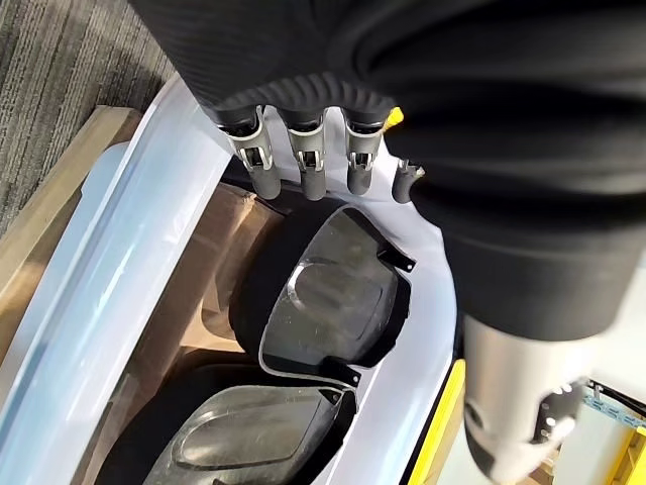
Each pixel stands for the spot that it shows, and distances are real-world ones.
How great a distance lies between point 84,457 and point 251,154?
5.43 inches

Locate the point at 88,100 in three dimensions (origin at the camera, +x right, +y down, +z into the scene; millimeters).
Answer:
(-363, -241, 475)

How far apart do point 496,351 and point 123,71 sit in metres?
0.642

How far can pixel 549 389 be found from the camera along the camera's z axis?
0.062 metres

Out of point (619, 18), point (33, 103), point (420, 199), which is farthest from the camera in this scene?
point (33, 103)

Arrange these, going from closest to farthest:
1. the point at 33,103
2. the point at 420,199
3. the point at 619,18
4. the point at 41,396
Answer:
the point at 619,18
the point at 420,199
the point at 41,396
the point at 33,103

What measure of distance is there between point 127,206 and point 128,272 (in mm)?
24

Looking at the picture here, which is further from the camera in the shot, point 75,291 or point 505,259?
point 75,291

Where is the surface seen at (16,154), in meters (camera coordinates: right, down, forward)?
(-0.438, -0.150, 0.438)

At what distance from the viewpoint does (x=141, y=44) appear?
502 millimetres

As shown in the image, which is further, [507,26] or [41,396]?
[41,396]

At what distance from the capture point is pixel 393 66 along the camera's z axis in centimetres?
5.3

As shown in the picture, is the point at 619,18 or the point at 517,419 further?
the point at 517,419

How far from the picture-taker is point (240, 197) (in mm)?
211

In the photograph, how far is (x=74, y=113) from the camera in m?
0.468

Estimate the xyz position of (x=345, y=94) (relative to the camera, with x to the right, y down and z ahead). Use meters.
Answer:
(0.004, -0.041, 0.078)

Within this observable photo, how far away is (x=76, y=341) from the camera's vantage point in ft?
0.371

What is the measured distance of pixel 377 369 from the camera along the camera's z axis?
43.0cm

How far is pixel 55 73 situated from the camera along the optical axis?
443mm

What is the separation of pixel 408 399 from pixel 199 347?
0.307 meters

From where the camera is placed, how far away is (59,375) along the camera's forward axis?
0.370ft

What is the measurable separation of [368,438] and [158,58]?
0.672m

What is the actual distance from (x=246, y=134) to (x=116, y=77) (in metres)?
0.537
